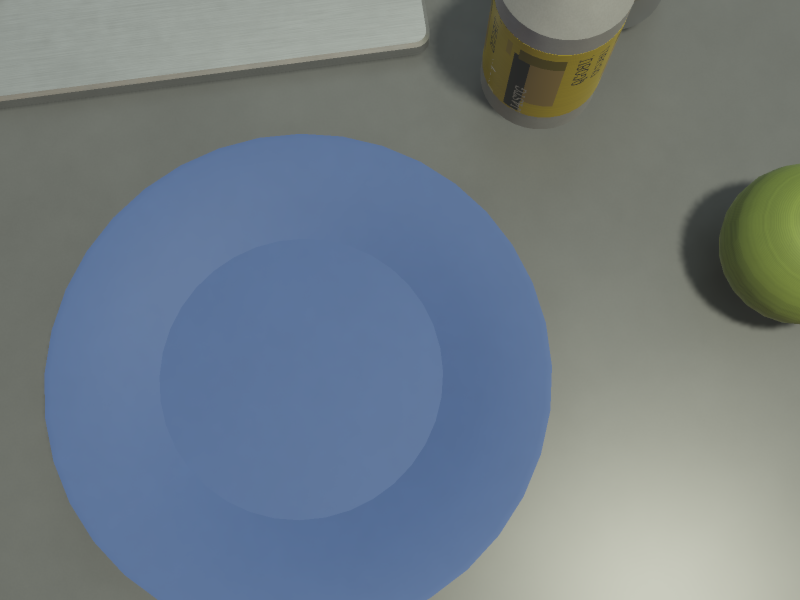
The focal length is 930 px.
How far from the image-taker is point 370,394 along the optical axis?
18.21 inches

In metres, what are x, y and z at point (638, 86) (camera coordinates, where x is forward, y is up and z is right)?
(0.505, 0.116, 0.130)

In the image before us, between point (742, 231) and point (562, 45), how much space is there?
0.121 m

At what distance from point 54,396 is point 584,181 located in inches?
11.45

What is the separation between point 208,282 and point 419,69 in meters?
0.164

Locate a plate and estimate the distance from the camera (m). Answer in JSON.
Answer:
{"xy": [298, 377], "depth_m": 0.465}

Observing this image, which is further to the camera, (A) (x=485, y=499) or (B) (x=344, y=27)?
(B) (x=344, y=27)

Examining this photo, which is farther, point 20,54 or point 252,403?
point 20,54

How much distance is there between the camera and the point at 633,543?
1.473ft

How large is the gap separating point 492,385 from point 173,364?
160 mm

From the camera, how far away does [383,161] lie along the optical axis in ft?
1.567

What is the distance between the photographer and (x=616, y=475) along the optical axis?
0.457 metres

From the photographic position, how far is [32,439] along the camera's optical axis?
462 millimetres

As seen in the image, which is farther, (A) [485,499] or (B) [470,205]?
(B) [470,205]

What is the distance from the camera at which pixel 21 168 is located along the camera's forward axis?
0.496m

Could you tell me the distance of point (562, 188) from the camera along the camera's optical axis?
1.613 feet

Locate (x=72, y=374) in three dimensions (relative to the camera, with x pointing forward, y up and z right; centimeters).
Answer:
(45.4, -3.7, -16.1)

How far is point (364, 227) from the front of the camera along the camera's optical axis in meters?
0.479
